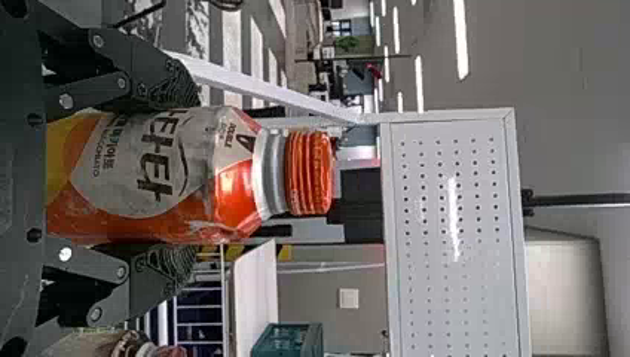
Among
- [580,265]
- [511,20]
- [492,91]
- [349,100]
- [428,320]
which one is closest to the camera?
[428,320]

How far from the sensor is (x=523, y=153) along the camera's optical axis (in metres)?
2.665

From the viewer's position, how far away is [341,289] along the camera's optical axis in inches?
81.24

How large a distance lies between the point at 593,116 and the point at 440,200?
2.218 meters

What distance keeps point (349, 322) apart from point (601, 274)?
4.975 ft

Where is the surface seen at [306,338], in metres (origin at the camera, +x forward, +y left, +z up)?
(1.309, 0.034, -0.658)

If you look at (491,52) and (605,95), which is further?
(491,52)

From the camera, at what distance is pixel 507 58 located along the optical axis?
2946mm

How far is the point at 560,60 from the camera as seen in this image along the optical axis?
227.4 cm

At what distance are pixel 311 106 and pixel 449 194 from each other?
233mm

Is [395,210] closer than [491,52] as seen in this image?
Yes

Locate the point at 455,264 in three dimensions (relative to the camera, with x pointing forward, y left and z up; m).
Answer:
(0.449, -0.197, -0.122)

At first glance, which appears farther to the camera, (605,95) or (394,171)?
(605,95)

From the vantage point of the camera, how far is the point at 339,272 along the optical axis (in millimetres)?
2076

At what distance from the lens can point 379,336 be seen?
2.020m

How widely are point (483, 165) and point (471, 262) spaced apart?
5.38 inches

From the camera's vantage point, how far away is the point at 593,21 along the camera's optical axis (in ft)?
6.605

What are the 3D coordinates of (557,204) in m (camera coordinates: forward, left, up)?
(1.249, -0.952, -0.107)

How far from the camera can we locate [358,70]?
23.491 ft

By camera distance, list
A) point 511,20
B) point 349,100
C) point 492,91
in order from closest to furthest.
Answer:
point 511,20, point 492,91, point 349,100

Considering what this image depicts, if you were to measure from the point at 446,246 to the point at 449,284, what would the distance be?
2.12 inches

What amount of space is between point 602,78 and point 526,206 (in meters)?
1.326

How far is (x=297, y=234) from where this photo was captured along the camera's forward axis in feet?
7.011
